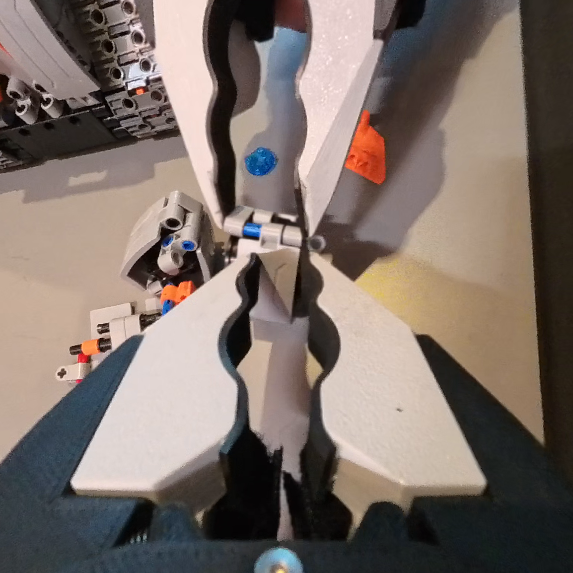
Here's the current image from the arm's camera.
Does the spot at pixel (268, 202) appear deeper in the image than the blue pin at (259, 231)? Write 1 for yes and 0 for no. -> 1
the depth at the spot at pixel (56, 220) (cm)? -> approximately 23.9 centimeters
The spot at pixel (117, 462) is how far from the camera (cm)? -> approximately 6.5 centimeters
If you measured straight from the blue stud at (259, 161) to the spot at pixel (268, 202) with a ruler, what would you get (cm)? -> approximately 2.3 centimeters
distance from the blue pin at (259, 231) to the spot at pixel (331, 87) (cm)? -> approximately 5.4 centimeters
